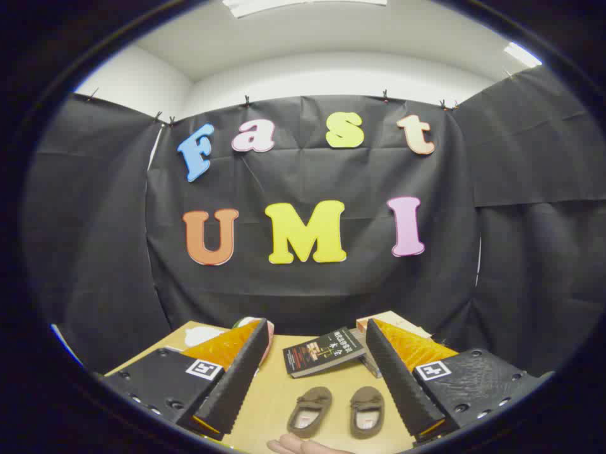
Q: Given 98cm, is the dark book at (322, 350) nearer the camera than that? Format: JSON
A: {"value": true}
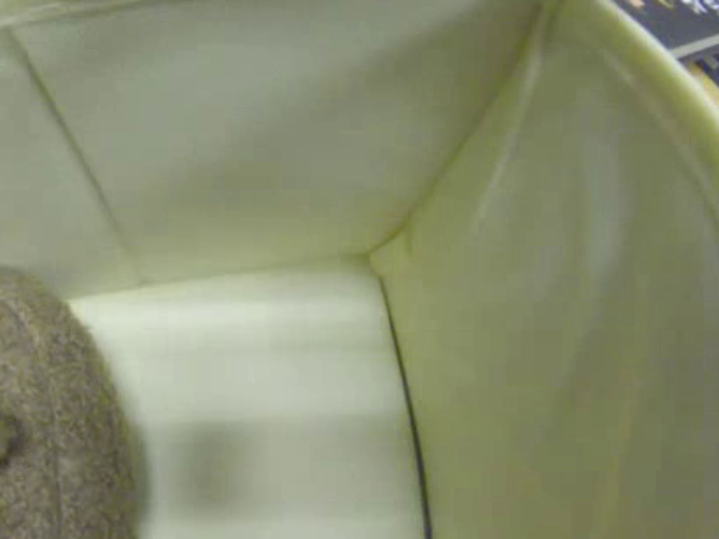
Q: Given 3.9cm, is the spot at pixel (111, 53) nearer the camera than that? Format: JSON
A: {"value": false}
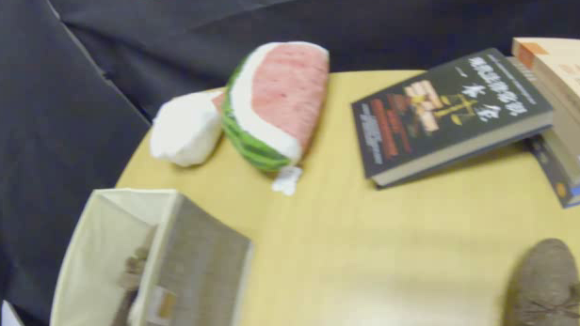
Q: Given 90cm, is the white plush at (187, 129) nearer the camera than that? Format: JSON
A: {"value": true}
